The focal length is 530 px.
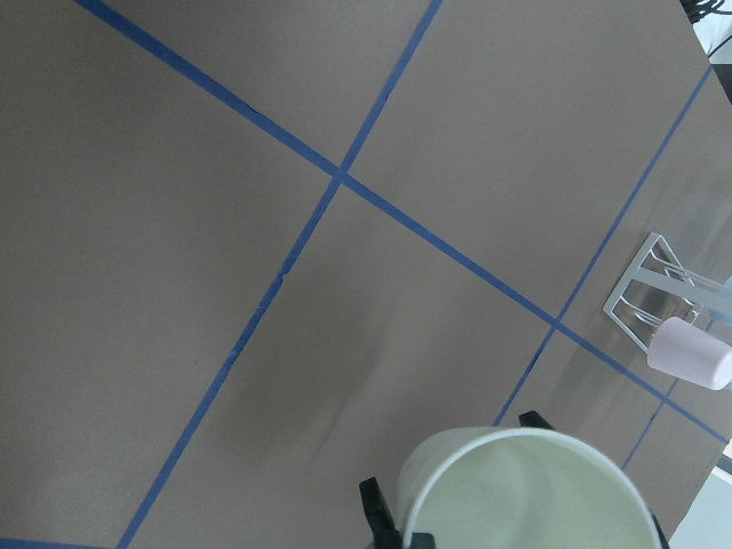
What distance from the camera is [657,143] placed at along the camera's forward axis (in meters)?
0.690

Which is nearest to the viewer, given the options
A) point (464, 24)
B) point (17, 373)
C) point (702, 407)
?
point (17, 373)

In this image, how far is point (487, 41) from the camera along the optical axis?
0.505 m

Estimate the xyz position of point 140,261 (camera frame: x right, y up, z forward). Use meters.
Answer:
(-0.173, 0.012, 0.407)

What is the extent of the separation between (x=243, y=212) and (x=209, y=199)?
0.095ft

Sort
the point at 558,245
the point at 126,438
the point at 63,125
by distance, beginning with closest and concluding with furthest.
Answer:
the point at 63,125 < the point at 126,438 < the point at 558,245

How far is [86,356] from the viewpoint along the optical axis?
0.409 meters

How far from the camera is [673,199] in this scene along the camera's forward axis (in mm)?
751

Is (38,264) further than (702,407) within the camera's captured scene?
No

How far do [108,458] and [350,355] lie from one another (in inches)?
9.21

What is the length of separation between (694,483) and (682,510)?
6.9 centimetres

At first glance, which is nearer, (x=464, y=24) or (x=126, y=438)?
(x=126, y=438)

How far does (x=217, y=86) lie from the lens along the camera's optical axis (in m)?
0.395

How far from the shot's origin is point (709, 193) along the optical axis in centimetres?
79.7

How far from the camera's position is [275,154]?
434mm

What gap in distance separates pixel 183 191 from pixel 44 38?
0.129 m

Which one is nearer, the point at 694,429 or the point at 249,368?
the point at 249,368

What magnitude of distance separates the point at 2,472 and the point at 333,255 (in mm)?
313

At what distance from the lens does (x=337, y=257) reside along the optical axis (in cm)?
49.7

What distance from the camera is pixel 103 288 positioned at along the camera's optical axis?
39.9 centimetres

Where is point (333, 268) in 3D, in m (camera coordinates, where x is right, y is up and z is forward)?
(-0.031, 0.009, 0.498)

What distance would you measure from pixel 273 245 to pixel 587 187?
40.4cm

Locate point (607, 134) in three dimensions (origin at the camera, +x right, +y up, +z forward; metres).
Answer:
(0.288, 0.171, 0.635)
